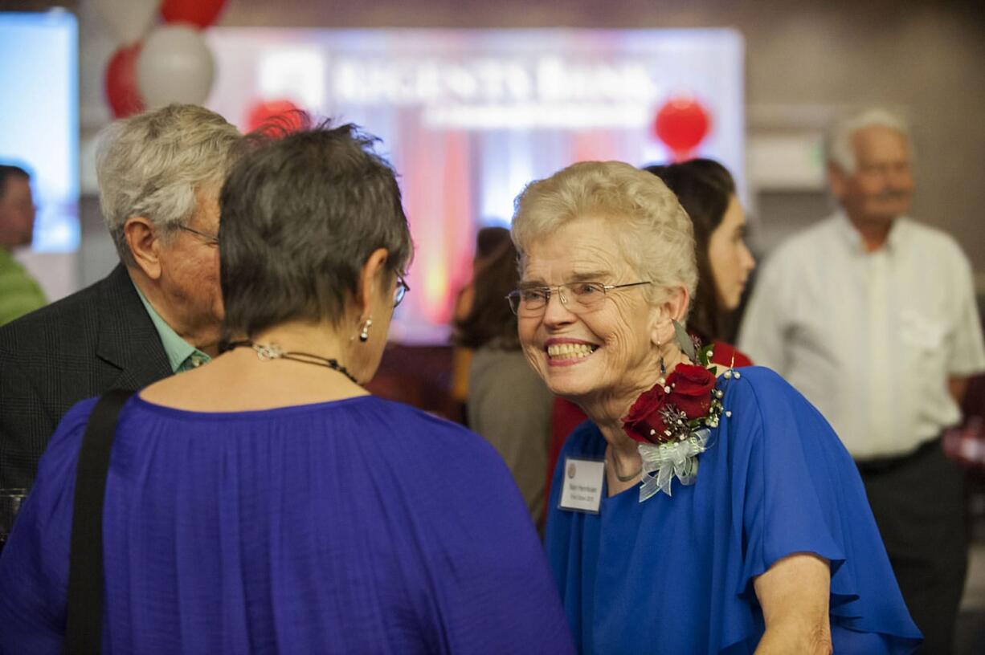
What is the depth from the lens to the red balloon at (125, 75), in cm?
512.5
